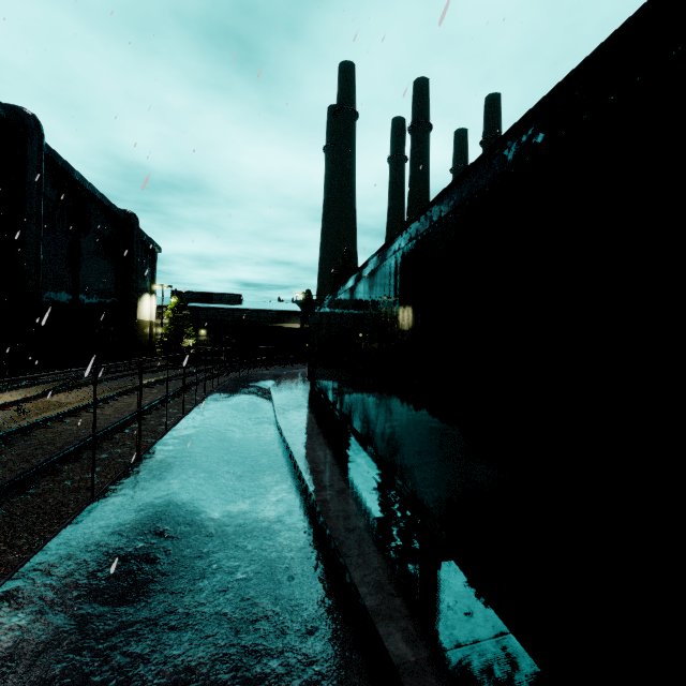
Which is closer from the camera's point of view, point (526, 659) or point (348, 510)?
point (526, 659)

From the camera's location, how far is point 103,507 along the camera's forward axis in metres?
5.27

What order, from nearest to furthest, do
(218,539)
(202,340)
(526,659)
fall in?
(526,659) < (218,539) < (202,340)

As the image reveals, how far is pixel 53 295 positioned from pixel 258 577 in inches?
1225

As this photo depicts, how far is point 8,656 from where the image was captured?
2924mm

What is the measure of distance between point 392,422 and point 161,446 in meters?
6.84

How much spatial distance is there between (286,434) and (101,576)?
5264 millimetres

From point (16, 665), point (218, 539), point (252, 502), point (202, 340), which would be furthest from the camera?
point (202, 340)

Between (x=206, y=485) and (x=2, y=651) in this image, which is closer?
(x=2, y=651)

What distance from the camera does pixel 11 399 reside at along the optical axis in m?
13.1

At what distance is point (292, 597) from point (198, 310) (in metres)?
54.4

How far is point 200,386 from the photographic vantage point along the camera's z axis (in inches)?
708

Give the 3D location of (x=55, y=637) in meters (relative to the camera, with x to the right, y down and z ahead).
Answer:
(-2.69, 2.75, 3.21)

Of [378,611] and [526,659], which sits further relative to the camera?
[378,611]

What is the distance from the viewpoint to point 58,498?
17.3ft

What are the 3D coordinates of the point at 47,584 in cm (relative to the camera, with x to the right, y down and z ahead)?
(-319, 261, 371)

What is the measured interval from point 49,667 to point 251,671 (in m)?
1.71

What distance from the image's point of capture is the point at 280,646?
330cm

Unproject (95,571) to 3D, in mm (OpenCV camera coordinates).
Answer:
(-2926, 2710, 4062)

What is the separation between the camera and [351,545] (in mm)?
4195

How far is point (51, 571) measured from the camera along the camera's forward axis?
12.7 feet

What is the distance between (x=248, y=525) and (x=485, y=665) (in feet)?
12.6

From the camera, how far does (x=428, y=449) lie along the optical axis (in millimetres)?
3006
